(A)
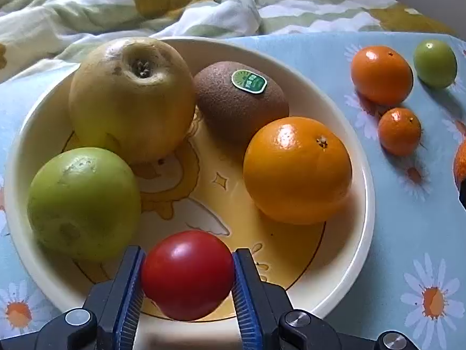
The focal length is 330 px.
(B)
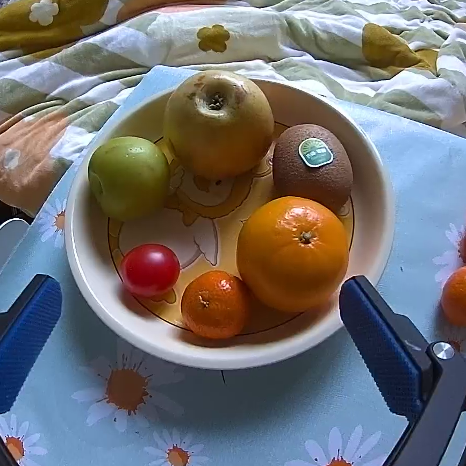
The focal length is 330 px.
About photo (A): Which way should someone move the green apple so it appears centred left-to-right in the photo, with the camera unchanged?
right
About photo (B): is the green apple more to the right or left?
left
